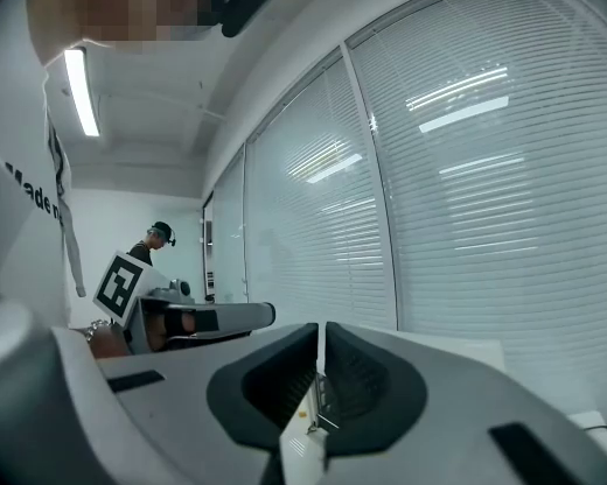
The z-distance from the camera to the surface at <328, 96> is 27 in.
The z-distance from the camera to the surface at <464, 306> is 13 in.
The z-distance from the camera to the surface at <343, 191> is 25 in.
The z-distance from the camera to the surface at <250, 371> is 2 in.
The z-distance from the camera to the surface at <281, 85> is 40 in.
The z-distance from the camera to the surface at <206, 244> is 109 in.
